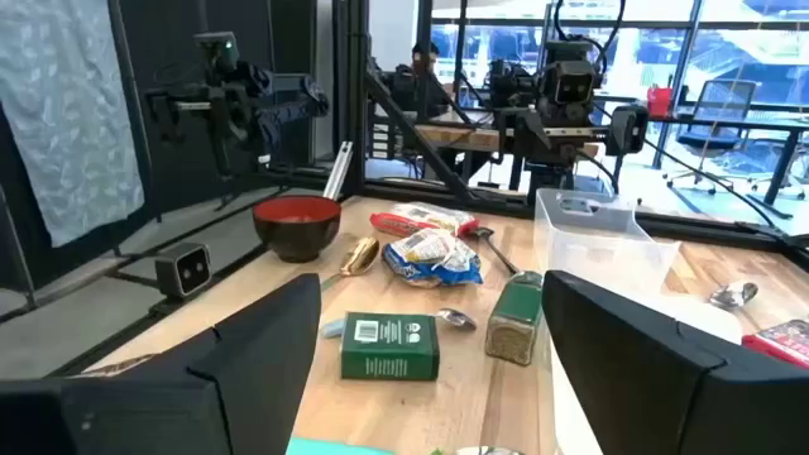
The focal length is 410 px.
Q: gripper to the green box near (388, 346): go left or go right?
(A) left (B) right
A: A
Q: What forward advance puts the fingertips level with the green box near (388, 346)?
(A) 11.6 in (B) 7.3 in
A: B
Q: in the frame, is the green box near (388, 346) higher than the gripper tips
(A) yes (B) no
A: B
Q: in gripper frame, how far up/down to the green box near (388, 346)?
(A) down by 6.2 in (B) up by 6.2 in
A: A
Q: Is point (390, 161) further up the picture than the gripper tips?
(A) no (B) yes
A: B
